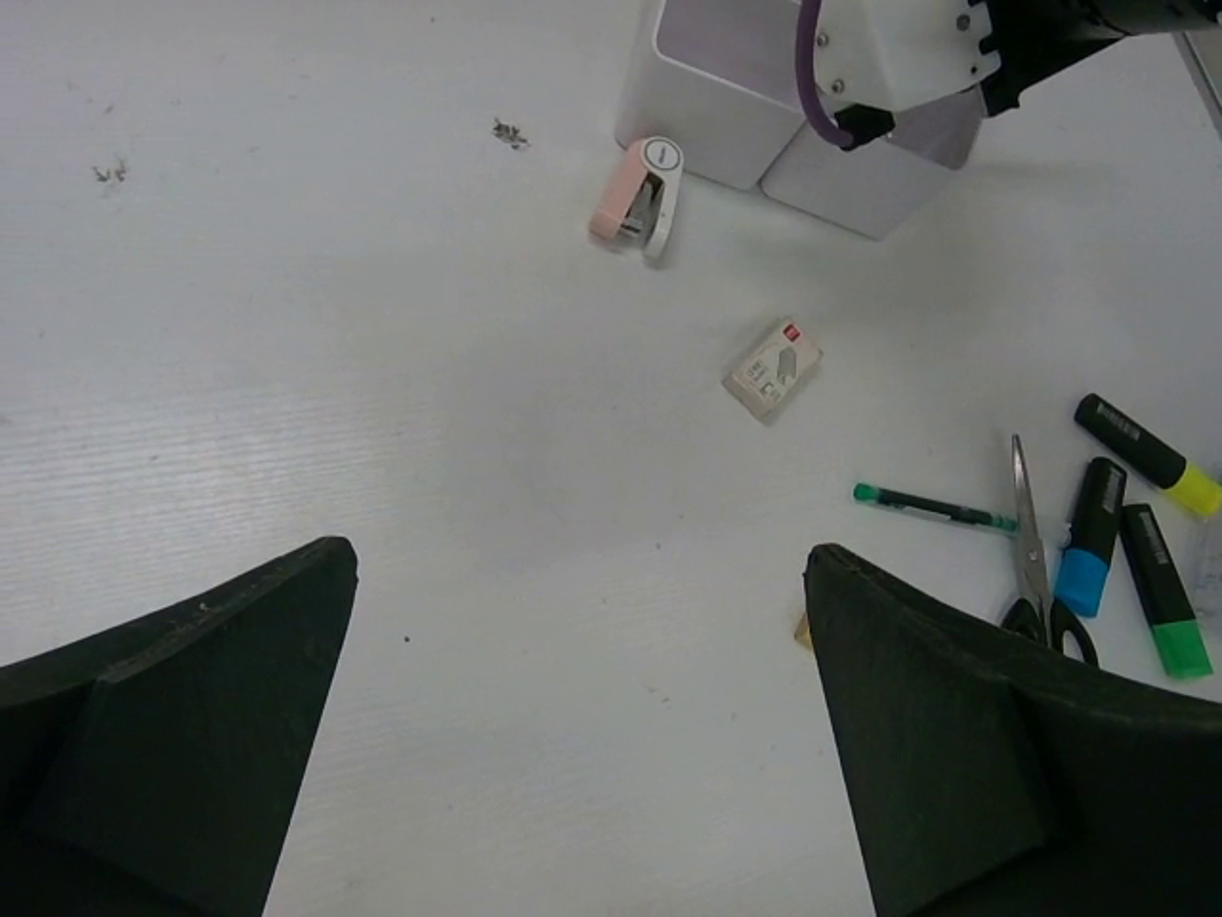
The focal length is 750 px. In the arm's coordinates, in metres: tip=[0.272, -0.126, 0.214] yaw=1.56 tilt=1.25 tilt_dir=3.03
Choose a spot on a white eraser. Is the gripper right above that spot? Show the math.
White eraser: at (783, 362)
Spot straight below the gripper: (457, 656)
Gap right in the picture ~ 0.161 m
Gap up in the picture ~ 0.159 m
Picture right, in the arm's axes = (cos(yaw), sin(yaw)) = (cos(1.56), sin(1.56)) = (0.011, 1.000)
Picture up, in the arm's axes = (-sin(yaw), cos(yaw)) = (-1.000, 0.011)
Move = gap right * picture right + gap up * picture up = 0.161 * (0.011, 1.000) + 0.159 * (-1.000, 0.011) = (-0.157, 0.163) m
Goal = tip + move = (0.272, -0.126) + (-0.157, 0.163) = (0.115, 0.037) m
Length of the move = sqrt((-0.157)**2 + 0.163**2) = 0.226 m
Lined up (within 0.02 m)? 0.226 >= 0.02, so no
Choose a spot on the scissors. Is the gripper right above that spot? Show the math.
Scissors: at (1041, 619)
Spot straight below the gripper: (457, 656)
Gap right in the picture ~ 0.318 m
Gap up in the picture ~ 0.028 m
Picture right, in the arm's axes = (cos(yaw), sin(yaw)) = (cos(1.56), sin(1.56)) = (0.011, 1.000)
Picture up, in the arm's axes = (-sin(yaw), cos(yaw)) = (-1.000, 0.011)
Move = gap right * picture right + gap up * picture up = 0.318 * (0.011, 1.000) + 0.028 * (-1.000, 0.011) = (-0.025, 0.318) m
Goal = tip + move = (0.272, -0.126) + (-0.025, 0.318) = (0.247, 0.192) m
Length of the move = sqrt((-0.025)**2 + 0.318**2) = 0.319 m
Lined up (within 0.02 m)? 0.319 >= 0.02, so no
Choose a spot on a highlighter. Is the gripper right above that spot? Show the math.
Highlighter: at (1100, 495)
Spot straight below the gripper: (457, 656)
Gap right in the picture ~ 0.372 m
Gap up in the picture ~ 0.103 m
Picture right, in the arm's axes = (cos(yaw), sin(yaw)) = (cos(1.56), sin(1.56)) = (0.011, 1.000)
Picture up, in the arm's axes = (-sin(yaw), cos(yaw)) = (-1.000, 0.011)
Move = gap right * picture right + gap up * picture up = 0.372 * (0.011, 1.000) + 0.103 * (-1.000, 0.011) = (-0.099, 0.373) m
Goal = tip + move = (0.272, -0.126) + (-0.099, 0.373) = (0.173, 0.247) m
Length of the move = sqrt((-0.099)**2 + 0.373**2) = 0.386 m
Lined up (within 0.02 m)? 0.386 >= 0.02, so no
